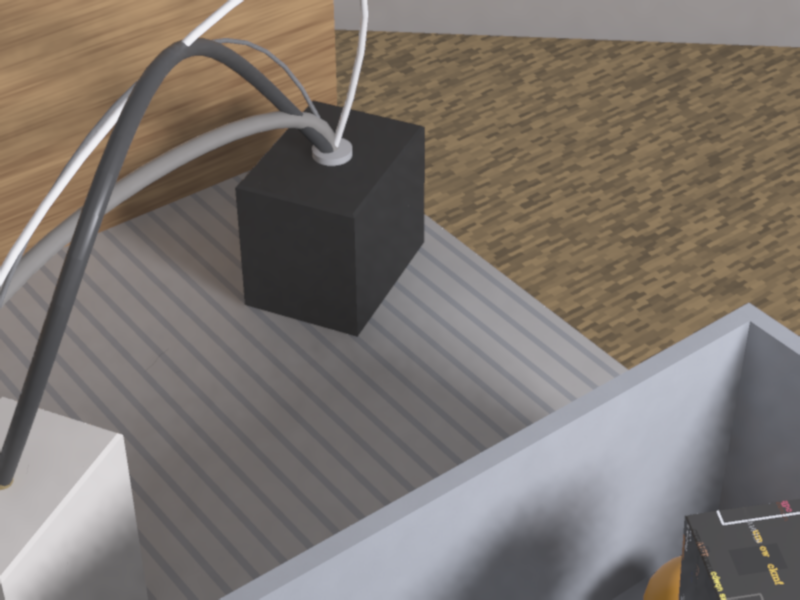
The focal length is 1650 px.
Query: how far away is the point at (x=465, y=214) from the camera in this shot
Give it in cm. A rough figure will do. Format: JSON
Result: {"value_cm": 282}
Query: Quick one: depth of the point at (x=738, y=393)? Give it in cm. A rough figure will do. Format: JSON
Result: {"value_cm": 92}
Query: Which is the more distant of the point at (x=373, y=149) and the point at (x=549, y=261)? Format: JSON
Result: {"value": "point at (x=549, y=261)"}
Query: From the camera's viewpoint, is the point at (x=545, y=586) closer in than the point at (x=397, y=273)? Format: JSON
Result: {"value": true}
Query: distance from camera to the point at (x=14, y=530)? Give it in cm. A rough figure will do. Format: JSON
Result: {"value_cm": 81}
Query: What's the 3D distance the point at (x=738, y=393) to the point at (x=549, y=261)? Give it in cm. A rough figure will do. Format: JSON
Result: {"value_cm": 180}
